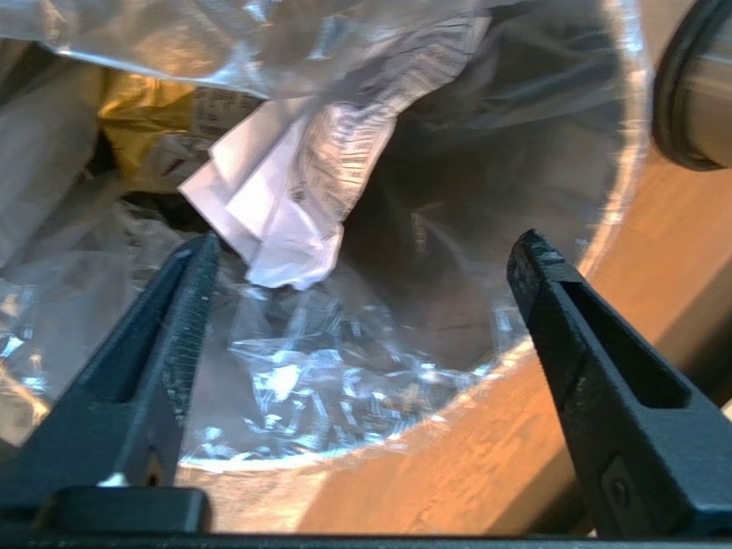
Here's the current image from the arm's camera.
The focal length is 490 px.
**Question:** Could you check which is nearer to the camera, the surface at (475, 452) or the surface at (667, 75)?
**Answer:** The surface at (667, 75).

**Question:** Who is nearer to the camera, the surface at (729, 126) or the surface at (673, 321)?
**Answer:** The surface at (729, 126).

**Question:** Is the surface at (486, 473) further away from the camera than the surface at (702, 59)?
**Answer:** Yes.

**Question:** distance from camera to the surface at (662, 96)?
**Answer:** Around 0.506m.

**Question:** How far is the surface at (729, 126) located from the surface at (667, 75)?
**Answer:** Around 0.076m.

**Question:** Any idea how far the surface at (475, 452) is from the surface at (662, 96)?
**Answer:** Around 0.588m.

